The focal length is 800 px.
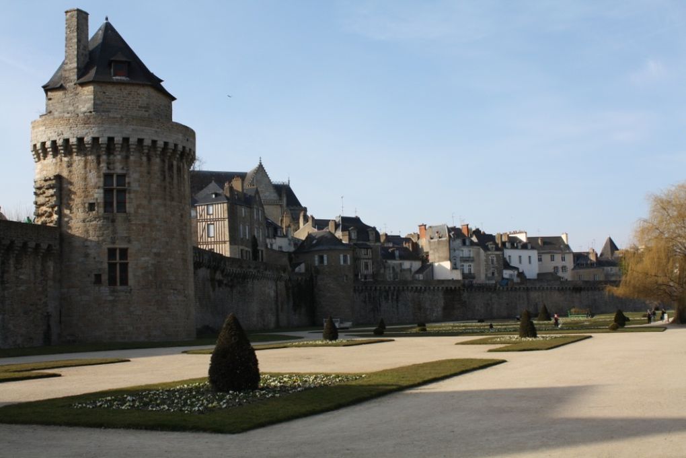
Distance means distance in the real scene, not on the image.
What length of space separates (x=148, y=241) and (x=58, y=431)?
82.0 feet

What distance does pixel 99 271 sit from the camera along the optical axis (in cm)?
3494

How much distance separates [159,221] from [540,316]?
117ft

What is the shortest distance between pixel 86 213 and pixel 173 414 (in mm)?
24763

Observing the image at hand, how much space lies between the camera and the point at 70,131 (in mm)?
35094

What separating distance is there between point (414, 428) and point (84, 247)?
27040mm

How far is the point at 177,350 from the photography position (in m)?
29.8

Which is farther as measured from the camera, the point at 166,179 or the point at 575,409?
the point at 166,179

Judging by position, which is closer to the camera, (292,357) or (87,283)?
(292,357)

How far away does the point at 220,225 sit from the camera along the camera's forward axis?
225ft

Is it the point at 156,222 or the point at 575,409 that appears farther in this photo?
the point at 156,222

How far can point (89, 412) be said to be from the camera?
12.6 metres

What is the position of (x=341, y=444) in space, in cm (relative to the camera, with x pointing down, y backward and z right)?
(268, -997, -2)

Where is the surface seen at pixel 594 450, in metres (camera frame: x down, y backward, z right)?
(2.52, -9.10, 2.86)

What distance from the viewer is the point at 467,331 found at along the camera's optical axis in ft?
145

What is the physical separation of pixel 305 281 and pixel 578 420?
5833cm

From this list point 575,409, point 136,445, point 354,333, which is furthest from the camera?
point 354,333

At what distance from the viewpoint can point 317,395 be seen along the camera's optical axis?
14250mm

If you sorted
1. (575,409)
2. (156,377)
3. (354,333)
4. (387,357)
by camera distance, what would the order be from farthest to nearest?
1. (354,333)
2. (387,357)
3. (156,377)
4. (575,409)

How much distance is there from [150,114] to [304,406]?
26.4 metres

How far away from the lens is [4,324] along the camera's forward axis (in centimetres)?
3133

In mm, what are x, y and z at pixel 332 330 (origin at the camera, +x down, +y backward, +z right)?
(4556, -36062, -469)

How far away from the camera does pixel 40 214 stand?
35.7 m
